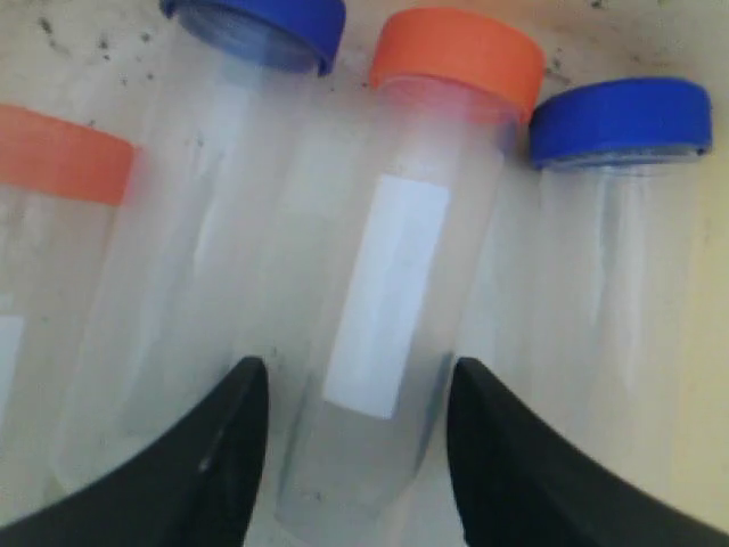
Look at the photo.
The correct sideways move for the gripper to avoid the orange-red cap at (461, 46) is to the left.
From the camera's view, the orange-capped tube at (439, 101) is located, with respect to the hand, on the right.
